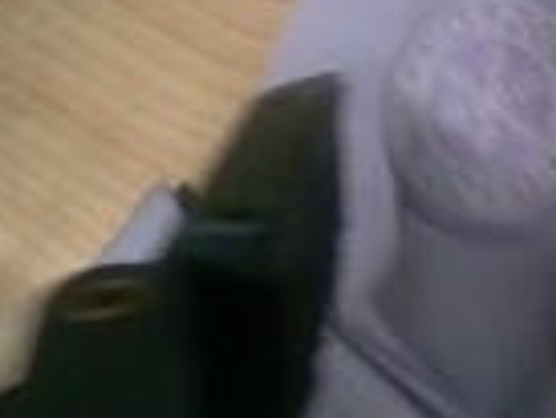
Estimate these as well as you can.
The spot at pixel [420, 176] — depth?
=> ~10 cm
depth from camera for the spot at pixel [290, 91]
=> ~10 cm
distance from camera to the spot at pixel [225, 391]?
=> ~8 cm
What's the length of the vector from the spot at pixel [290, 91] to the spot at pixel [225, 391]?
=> ~4 cm
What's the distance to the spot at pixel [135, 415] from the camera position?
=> ~6 cm
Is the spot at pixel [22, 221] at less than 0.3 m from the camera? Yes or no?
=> yes
